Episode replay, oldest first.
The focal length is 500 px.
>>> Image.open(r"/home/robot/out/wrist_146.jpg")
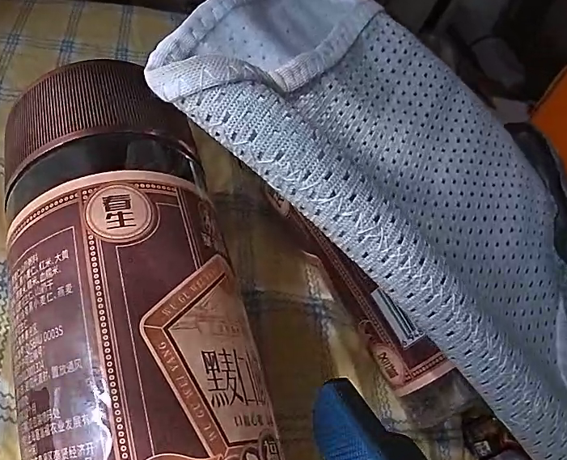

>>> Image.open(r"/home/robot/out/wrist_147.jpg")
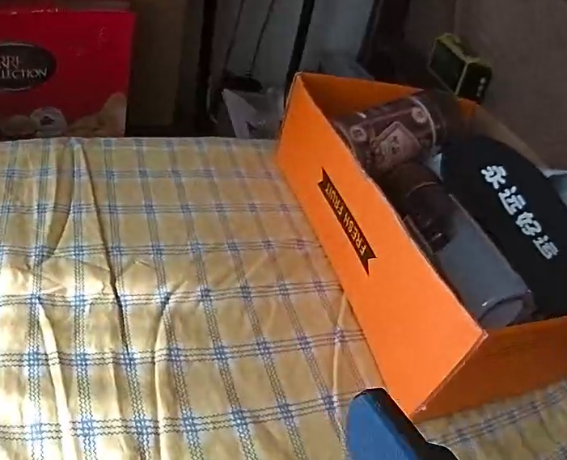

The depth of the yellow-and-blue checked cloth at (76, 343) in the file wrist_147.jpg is 274 mm.
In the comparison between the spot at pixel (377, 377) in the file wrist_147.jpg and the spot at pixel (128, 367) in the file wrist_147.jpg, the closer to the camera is the spot at pixel (128, 367) in the file wrist_147.jpg.
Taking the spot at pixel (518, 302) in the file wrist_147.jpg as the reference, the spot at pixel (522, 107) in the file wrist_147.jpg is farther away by 679 mm.
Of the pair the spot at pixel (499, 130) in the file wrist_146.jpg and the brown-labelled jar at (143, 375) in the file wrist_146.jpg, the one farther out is the spot at pixel (499, 130) in the file wrist_146.jpg.
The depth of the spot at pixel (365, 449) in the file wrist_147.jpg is 100 mm.
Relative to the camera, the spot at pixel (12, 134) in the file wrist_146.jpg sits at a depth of 135 mm.
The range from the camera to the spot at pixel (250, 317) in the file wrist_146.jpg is 178 mm.
